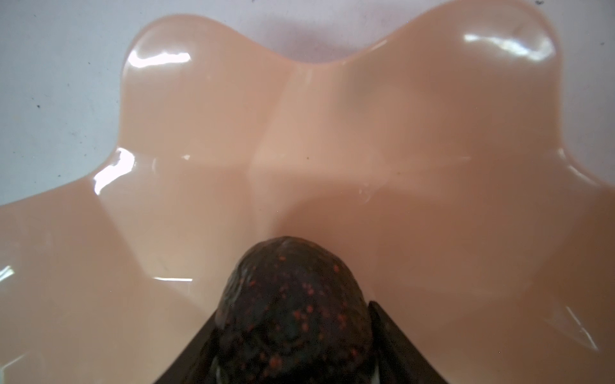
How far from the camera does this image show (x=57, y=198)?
80mm

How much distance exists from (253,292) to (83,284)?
81mm

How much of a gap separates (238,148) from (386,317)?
0.276ft

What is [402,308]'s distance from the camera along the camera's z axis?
0.349ft

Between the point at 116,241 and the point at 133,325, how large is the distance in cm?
4.0

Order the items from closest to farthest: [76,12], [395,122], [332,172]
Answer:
[395,122] → [332,172] → [76,12]

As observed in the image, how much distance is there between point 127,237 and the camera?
9.6 centimetres

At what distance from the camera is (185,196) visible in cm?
9.6

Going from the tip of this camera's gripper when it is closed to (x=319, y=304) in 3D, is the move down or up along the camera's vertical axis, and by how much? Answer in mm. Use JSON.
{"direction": "up", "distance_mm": 19}

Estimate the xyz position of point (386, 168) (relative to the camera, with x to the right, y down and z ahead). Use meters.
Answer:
(0.035, -0.008, 0.083)

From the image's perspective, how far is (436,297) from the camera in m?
0.100

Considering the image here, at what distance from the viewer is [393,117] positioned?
0.211 feet

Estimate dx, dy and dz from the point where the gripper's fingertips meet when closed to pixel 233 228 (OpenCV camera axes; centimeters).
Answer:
(-3.0, -3.3, 1.3)

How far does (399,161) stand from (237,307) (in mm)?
72

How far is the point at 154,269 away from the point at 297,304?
8.2 cm

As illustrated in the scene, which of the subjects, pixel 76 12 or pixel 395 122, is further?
pixel 76 12

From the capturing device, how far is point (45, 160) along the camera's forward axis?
146mm

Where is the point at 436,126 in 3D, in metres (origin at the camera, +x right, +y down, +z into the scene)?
(0.040, -0.017, 0.061)

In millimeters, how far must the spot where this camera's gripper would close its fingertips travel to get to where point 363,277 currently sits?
39

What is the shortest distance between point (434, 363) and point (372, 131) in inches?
4.19

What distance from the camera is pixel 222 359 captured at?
64 mm

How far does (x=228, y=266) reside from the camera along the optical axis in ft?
0.366

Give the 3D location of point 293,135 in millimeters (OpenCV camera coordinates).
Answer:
(-1, -20, 85)

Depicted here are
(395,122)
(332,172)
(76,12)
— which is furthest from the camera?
(76,12)

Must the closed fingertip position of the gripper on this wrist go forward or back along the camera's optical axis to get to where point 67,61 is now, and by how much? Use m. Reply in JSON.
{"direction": "forward", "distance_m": 0.055}

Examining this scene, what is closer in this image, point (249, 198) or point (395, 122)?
point (395, 122)
